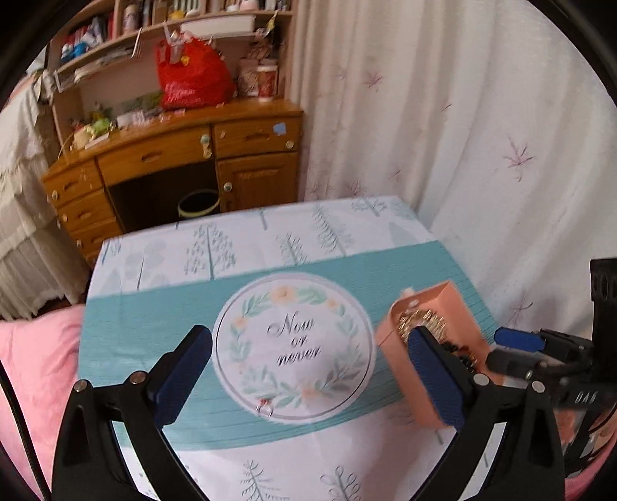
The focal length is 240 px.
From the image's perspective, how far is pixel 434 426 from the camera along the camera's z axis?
18.6cm

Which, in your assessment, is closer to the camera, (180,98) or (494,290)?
(494,290)

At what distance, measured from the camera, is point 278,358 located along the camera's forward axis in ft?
0.852

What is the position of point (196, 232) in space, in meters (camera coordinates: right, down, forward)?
(-0.193, -0.050, 0.382)

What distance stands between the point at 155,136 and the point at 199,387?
0.828 meters

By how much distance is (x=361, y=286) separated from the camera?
0.339 m

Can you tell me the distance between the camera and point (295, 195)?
1046 mm

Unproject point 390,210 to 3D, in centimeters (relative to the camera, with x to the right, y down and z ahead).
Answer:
(17.6, -10.9, 47.6)

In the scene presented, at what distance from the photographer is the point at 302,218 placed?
0.427 metres

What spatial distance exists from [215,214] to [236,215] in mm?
758

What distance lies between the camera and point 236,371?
0.799ft

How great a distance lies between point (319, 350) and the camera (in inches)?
10.64

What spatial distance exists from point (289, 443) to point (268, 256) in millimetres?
262

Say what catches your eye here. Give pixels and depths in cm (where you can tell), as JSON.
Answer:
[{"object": "tray", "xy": [451, 308], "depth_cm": 29.7}, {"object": "small ring", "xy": [265, 407]}, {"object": "curtain", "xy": [463, 135]}, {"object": "red bag", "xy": [193, 77], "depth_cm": 61.1}, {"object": "wooden desk", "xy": [174, 147], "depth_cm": 69.0}]

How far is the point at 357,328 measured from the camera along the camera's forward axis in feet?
0.964

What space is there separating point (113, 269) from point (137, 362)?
0.609 feet

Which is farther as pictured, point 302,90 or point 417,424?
point 302,90

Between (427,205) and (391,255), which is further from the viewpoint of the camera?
(427,205)
